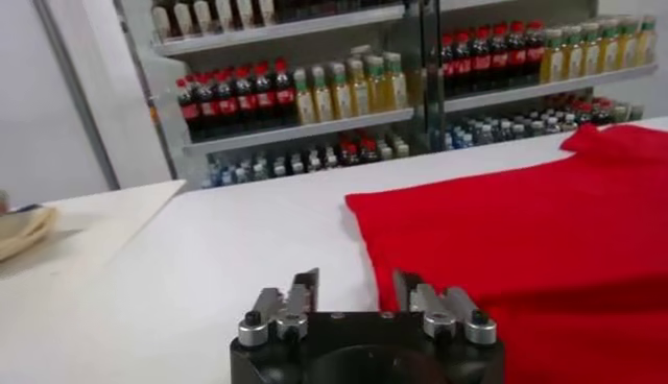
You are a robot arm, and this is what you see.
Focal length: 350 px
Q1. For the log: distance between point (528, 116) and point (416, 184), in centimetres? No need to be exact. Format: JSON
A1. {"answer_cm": 133}

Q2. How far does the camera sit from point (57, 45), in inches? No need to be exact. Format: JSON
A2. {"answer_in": 65}

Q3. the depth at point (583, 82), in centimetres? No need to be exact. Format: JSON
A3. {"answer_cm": 134}

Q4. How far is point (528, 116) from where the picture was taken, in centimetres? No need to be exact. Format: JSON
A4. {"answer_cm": 152}

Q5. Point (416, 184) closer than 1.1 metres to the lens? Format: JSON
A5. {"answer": true}

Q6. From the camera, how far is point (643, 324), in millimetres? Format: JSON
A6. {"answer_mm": 211}

